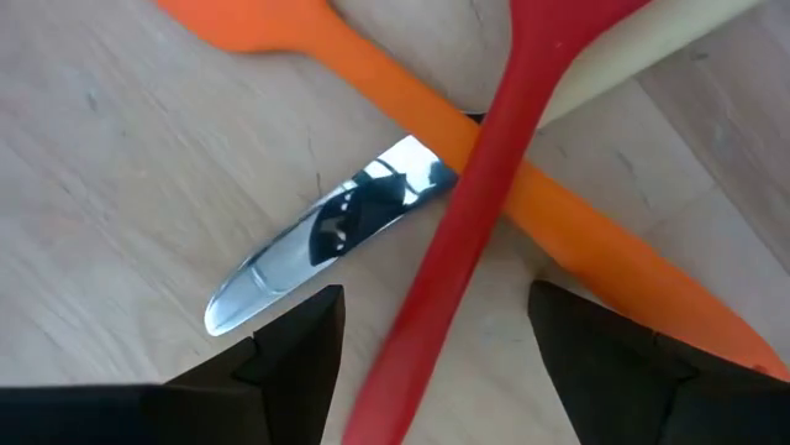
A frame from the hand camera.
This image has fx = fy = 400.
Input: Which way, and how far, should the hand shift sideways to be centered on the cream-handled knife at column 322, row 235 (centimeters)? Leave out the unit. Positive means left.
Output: 3.0
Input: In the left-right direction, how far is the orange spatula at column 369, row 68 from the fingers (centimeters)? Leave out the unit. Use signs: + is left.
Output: 1.7
